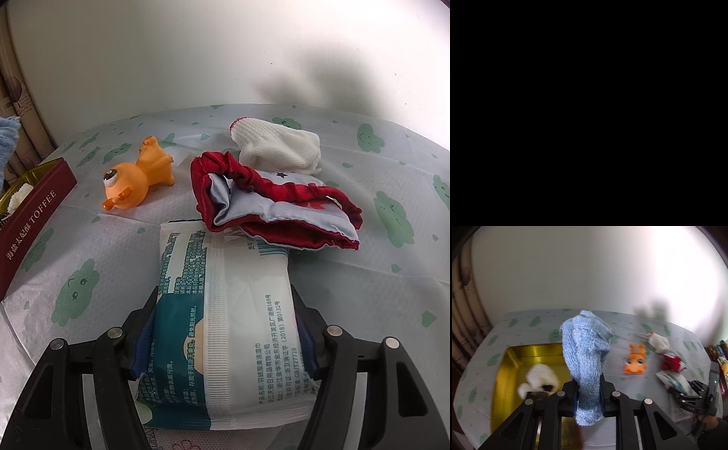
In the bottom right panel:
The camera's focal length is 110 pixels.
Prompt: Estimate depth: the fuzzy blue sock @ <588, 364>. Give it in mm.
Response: Relative to the camera, the fuzzy blue sock @ <588, 364> sits at a depth of 79 millimeters.

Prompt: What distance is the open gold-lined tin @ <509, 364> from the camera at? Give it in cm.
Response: The open gold-lined tin @ <509, 364> lies at roughly 22.2 centimeters from the camera.

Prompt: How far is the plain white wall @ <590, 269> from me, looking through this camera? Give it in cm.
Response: The estimated depth of the plain white wall @ <590, 269> from the camera is 31.6 centimeters.

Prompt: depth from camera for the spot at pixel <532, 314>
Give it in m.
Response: From the lens, the spot at pixel <532, 314> is about 0.424 meters away.

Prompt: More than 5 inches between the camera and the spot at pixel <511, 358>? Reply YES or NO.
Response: YES.

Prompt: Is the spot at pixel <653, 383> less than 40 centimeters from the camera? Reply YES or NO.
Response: YES.

